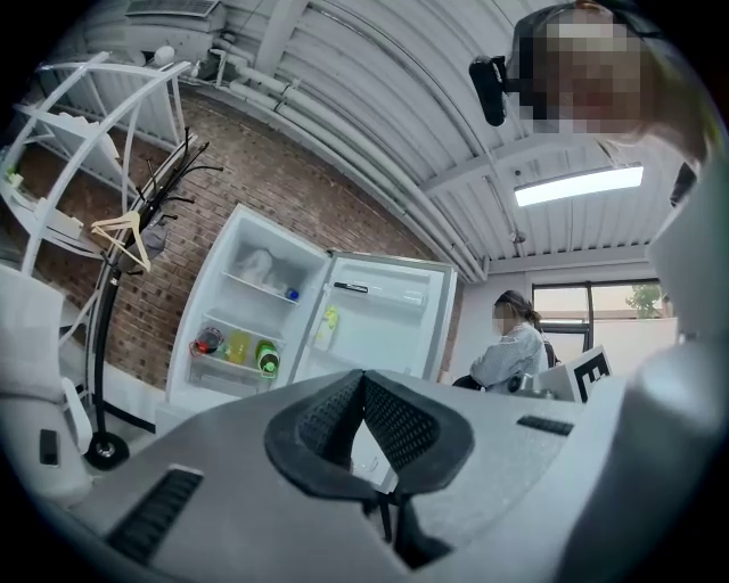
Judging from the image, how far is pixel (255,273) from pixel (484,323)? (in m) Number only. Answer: 2.97
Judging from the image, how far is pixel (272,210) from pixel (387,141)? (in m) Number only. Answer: 1.26
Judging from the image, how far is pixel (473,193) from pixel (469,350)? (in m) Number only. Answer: 2.24
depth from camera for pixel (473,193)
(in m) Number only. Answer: 1.56
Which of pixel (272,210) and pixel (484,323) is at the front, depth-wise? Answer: pixel (272,210)
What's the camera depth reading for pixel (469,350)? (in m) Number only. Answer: 2.39
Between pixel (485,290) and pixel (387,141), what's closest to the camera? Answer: pixel (387,141)
